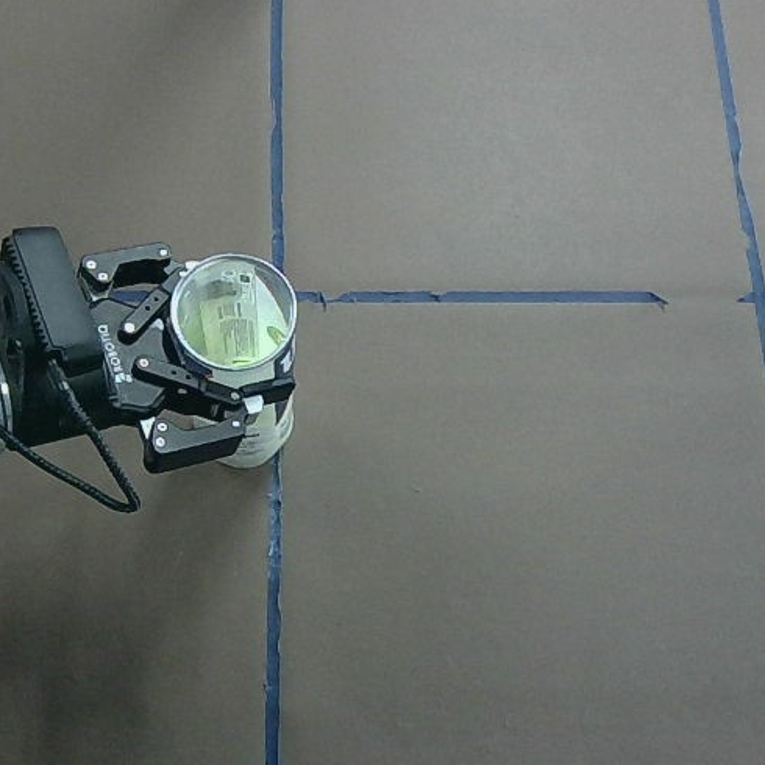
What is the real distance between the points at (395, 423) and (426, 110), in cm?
30.1
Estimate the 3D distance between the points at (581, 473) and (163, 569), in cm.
33.1
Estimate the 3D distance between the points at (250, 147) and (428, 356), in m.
0.24
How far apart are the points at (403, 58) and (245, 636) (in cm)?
53.5
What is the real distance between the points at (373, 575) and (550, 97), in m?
0.47
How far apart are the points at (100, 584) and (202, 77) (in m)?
0.46
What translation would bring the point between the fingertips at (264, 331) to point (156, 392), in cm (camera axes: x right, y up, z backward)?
-6.2, -4.1, 5.5
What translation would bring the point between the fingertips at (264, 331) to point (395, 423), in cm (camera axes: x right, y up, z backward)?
9.8, -5.9, -15.8
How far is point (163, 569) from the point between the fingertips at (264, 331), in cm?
22.0
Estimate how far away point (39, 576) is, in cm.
81.7
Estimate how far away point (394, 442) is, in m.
0.85
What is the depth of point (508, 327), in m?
0.89
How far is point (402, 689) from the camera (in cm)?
79.0
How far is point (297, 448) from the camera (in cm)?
85.2
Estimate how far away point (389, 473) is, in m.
0.85
